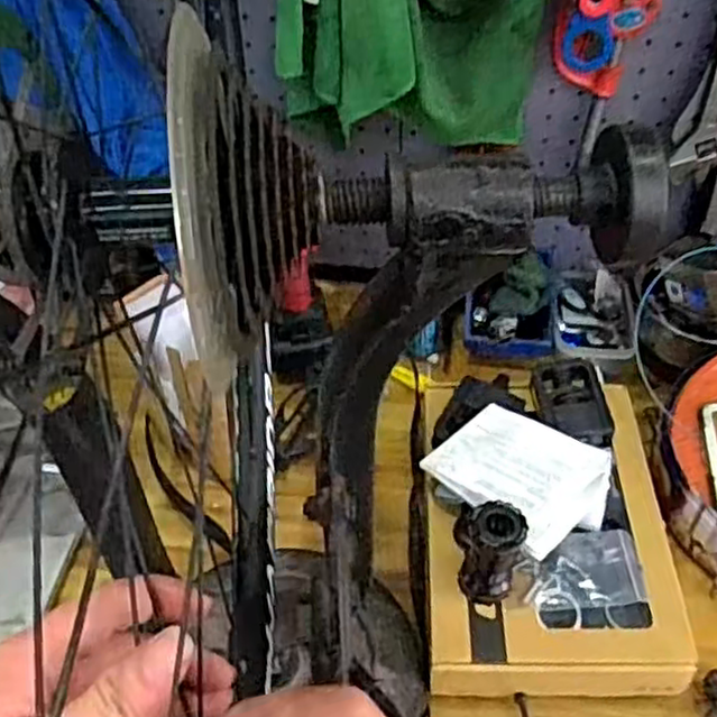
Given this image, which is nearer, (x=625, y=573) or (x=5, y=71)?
(x=625, y=573)

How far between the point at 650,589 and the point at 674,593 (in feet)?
0.07

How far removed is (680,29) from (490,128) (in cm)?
20.7

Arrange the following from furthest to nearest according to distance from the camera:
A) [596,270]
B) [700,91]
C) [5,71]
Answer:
[596,270], [5,71], [700,91]

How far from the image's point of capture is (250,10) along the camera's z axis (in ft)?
2.76

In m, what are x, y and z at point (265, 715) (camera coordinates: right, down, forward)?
(-0.032, 0.124, 0.284)

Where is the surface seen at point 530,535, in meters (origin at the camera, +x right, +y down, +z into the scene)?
(0.147, 0.151, 0.680)

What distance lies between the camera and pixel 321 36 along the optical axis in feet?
2.57

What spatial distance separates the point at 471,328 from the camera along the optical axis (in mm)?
958

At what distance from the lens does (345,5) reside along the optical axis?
75.8 centimetres

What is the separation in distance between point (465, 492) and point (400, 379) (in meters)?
0.24

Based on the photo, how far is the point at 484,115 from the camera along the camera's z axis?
32.29 inches

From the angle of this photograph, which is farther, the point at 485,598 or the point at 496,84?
the point at 496,84

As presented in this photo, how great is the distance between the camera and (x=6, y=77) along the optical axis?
878mm

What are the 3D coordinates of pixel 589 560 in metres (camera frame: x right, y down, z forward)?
(0.209, 0.182, 0.718)

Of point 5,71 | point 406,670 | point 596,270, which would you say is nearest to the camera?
point 406,670

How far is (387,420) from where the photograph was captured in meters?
0.94

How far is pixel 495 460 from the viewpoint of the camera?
0.74 meters

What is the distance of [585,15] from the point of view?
731 mm

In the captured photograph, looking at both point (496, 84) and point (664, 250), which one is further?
point (664, 250)

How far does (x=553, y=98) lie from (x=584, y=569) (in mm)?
490

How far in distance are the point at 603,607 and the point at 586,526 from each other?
0.07 meters

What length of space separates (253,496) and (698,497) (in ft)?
1.43
